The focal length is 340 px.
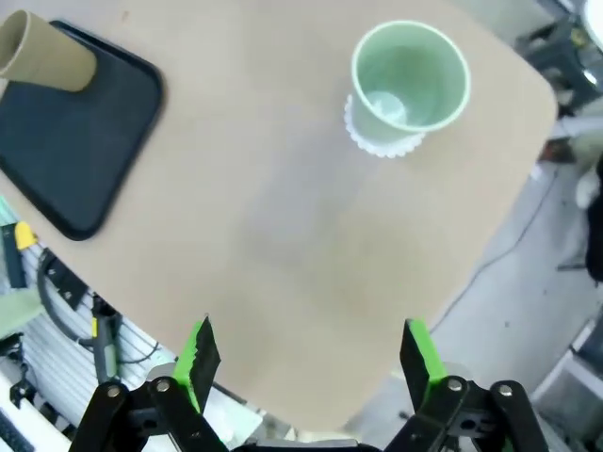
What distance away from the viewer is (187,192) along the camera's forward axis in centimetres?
39.7

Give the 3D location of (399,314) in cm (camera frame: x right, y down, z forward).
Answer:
(11.7, 9.9, 40.1)

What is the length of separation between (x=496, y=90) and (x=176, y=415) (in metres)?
0.452

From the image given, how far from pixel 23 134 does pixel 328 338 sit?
564mm

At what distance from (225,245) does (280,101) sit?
0.182 m

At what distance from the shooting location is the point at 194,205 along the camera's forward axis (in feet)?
1.306

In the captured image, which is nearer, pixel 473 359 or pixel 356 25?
pixel 356 25

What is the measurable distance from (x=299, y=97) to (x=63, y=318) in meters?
0.660

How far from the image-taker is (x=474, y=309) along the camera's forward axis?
4.201 ft

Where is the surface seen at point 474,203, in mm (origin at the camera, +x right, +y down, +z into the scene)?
(206, -36, 377)

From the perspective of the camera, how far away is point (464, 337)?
130.1 cm

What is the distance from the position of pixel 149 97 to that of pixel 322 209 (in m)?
0.260

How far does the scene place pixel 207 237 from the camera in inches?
15.82

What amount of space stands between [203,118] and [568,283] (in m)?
1.643

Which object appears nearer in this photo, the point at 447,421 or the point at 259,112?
the point at 447,421

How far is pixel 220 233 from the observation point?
400mm

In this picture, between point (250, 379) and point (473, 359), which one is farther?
point (473, 359)

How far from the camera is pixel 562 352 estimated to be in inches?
50.68

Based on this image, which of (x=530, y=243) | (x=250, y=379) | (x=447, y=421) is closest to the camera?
(x=447, y=421)

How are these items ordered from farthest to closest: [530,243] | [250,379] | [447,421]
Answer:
[530,243], [250,379], [447,421]

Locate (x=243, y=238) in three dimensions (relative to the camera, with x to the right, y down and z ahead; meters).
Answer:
(-0.071, 0.006, 0.399)

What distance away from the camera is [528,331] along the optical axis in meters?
1.282

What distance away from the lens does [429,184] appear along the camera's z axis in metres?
0.377
